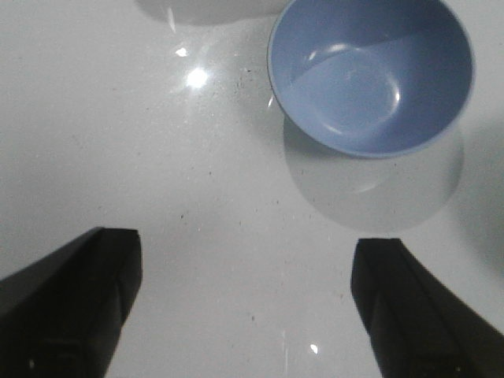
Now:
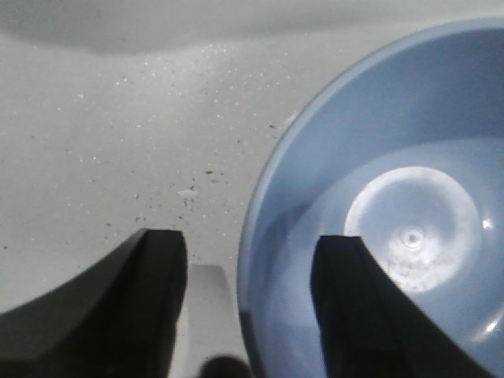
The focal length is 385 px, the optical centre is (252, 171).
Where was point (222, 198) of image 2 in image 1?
[251, 87]
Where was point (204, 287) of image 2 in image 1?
[243, 130]
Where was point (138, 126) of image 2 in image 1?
[210, 56]
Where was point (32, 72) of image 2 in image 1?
[160, 35]
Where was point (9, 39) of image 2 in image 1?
[150, 22]
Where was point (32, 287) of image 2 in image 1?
[154, 132]
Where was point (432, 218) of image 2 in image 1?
[359, 92]
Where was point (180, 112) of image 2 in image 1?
[230, 49]
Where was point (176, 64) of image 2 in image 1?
[228, 29]
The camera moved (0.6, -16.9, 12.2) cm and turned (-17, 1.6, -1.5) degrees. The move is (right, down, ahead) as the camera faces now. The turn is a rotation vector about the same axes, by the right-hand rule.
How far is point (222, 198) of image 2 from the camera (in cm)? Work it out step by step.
Same point in image 1: (251, 87)
Lens distortion: small
With the camera's turn undone = (251, 87) rotated by (17, -1.6, 1.5) degrees = (243, -45)
Shift in y = -45 - 198 = -243 px
Pixels from centre = -45 - 171 = -216 px
Depth = (focal length * move down - pixels from centre * move ahead) / shift = (385 * (-16.9) - (-216) * 12.2) / (-243) = (-6506.5 - (-2635.2)) / (-243) = -3871.3 / (-243) = 15.9 cm
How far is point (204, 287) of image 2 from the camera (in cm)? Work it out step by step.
Same point in image 1: (243, 130)
Lens distortion: small
With the camera's turn undone = (243, 130) rotated by (17, -1.6, 1.5) degrees = (234, 6)
Shift in y = 6 - 287 = -281 px
Pixels from centre = 6 - 171 = -165 px
Depth = (focal length * move down - pixels from centre * move ahead) / shift = (385 * (-16.9) - (-165) * 12.2) / (-281) = (-6506.5 - (-2013)) / (-281) = -4493.5 / (-281) = 16.0 cm
